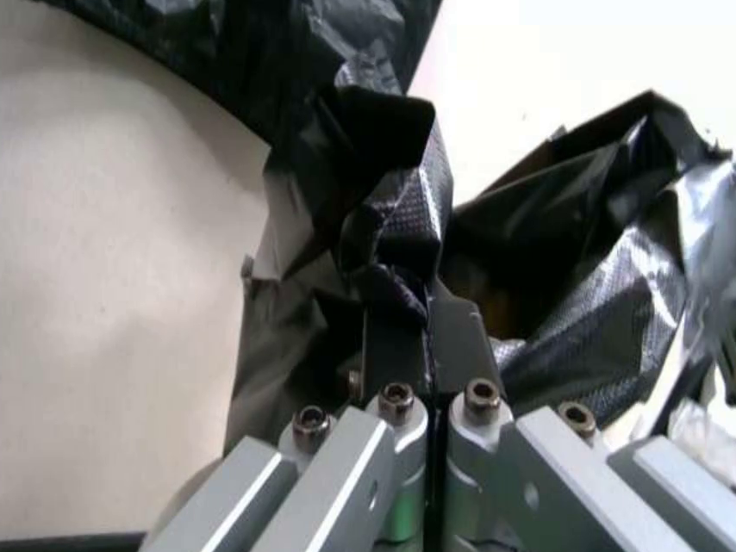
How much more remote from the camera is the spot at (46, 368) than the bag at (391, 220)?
20.5 cm farther.

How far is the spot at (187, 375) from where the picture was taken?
That's 41.3 cm.

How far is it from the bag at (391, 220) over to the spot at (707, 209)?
Roughly 15.8 cm in a straight line.

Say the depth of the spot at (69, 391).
35.5 cm from the camera.

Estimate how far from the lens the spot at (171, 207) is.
Estimated at 35.6 cm.

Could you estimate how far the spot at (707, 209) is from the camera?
The spot at (707, 209) sits about 18.9 cm away.

